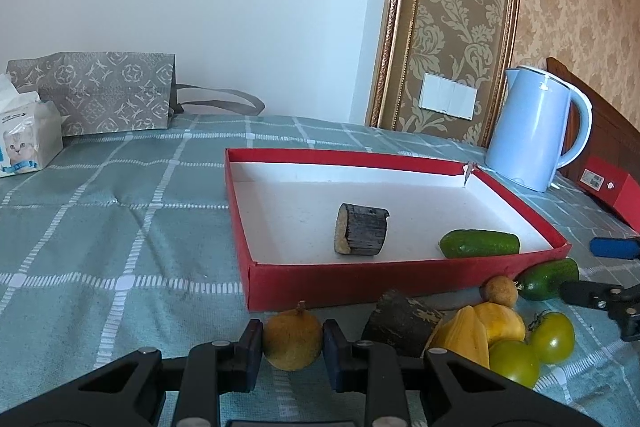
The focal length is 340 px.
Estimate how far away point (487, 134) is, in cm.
79.1
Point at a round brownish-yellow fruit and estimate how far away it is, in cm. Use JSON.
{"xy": [293, 340], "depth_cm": 13.8}
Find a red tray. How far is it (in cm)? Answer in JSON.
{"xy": [340, 283], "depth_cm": 18.5}
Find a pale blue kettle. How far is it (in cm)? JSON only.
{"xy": [532, 128], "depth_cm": 48.1}
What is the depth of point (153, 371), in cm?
8.4
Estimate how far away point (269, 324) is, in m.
0.144
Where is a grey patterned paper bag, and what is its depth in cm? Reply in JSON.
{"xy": [108, 93], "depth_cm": 40.0}
